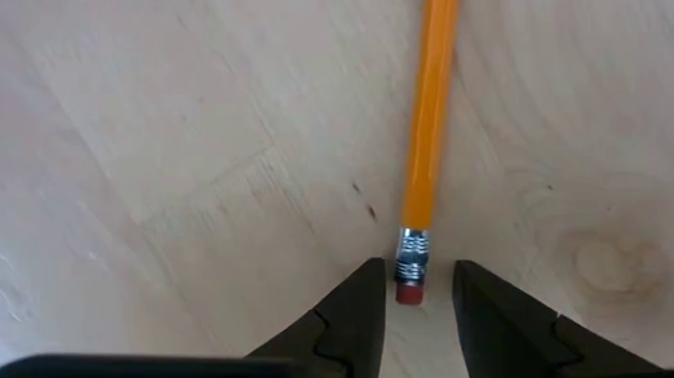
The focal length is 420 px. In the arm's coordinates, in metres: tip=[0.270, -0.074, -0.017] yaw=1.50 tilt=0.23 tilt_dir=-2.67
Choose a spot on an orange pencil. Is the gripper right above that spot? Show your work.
Orange pencil: pixel (417, 252)
Spot straight below the gripper: (413, 279)
Error right in the picture: about 0.001 m
Error up in the picture: about 0.011 m
Picture right, in the arm's axes = (cos(yaw), sin(yaw)) = (cos(1.50), sin(1.50)) = (0.071, 0.997)
Picture up, in the arm's axes = (-sin(yaw), cos(yaw)) = (-0.997, 0.071)
Move = error right * picture right + error up * picture up = 0.001 * (0.071, 0.997) + 0.011 * (-0.997, 0.071) = (-0.011, 0.002) m
Target = tip + move = (0.270, -0.074) + (-0.011, 0.002) = (0.259, -0.072) m
Length of the move = sqrt((-0.011)^2 + 0.002^2) = 0.011 m
Lined up (within 0.02 m)? 0.011 < 0.02, so yes
